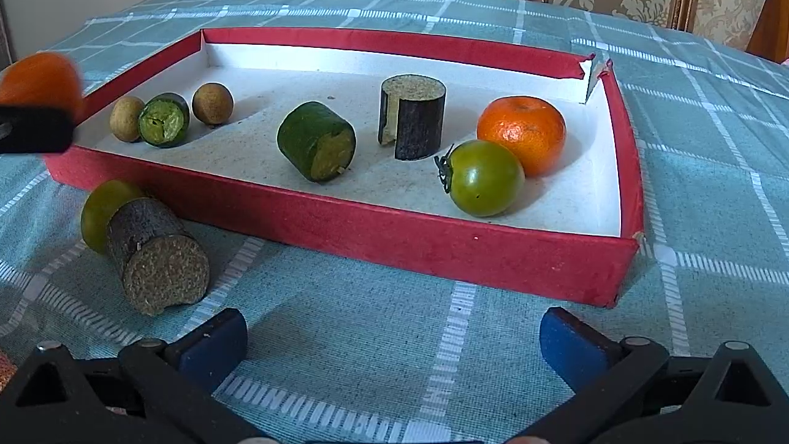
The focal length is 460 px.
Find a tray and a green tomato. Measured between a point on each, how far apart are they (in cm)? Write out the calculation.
Tray: pixel (398, 238), depth ≈ 16.2 cm
Green tomato: pixel (484, 176), depth ≈ 18.6 cm
Offset across the image ≈ 4.2 cm
Depth offset = 18.6 − 16.2 = 2.4 cm
Total distance = √(offset across the image² + depth offset²) = √(4.2² + 2.4²) = 4.8 cm
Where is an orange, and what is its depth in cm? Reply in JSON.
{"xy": [40, 84], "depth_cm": 13.4}
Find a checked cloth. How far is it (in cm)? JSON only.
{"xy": [735, 176], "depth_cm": 23.4}
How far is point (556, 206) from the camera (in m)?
0.207
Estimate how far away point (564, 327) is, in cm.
11.6
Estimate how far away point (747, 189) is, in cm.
22.4
